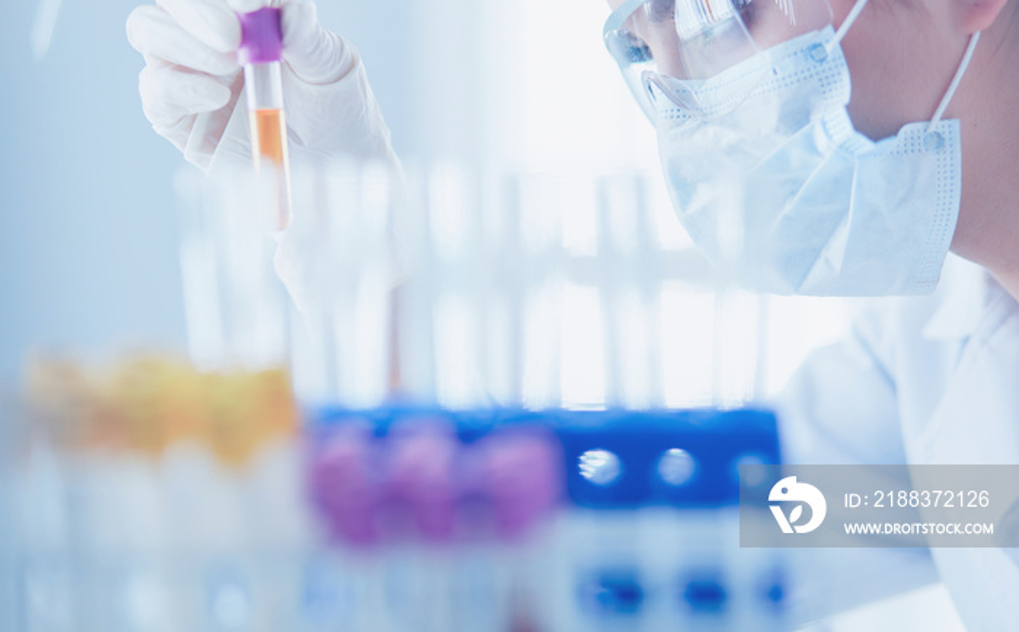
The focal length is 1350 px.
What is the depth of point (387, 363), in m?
0.642
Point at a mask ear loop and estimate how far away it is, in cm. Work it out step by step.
Location: (954, 83)
Opposite edges: (925, 141), (978, 31)
Size in pixels = sqrt((978 - 925)**2 + (141 - 31)**2) = 122 px
Real size ~ 4.6 cm
Depth = focal length * real size / size in pixels = 1350 * 4.6 / 122 = 50.9 cm
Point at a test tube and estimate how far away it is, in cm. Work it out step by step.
Location: (267, 98)
Opposite edges: (258, 10), (281, 229)
Size in pixels = sqrt((281 - 258)**2 + (229 - 10)**2) = 220 px
Real size ~ 8.0 cm
Depth = focal length * real size / size in pixels = 1350 * 8.0 / 220 = 49.1 cm
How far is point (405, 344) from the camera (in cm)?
64.8
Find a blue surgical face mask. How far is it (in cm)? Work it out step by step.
Location: (805, 176)
Opposite edges: (645, 86), (951, 241)
Size in pixels = sqrt((951 - 645)**2 + (241 - 86)**2) = 343 px
Real size ~ 13.2 cm
Depth = focal length * real size / size in pixels = 1350 * 13.2 / 343 = 52.0 cm
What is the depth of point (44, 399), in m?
0.560
